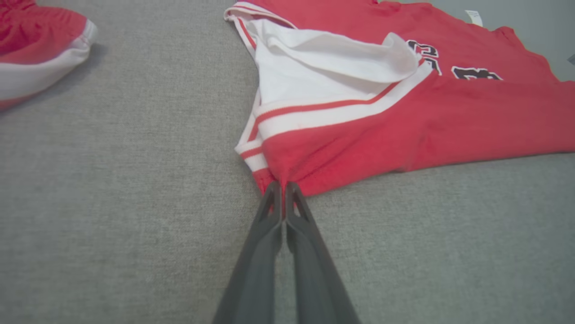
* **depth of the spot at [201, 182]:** 11.6 cm.
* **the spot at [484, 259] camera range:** 13.6 cm.
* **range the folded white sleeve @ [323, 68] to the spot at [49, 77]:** 16.4 cm.
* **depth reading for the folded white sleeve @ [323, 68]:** 15.2 cm.
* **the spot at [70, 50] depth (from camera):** 12.0 cm.
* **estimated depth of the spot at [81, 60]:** 12.6 cm.
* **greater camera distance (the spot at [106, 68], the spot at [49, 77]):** The spot at [106, 68].
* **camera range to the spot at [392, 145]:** 14.5 cm.
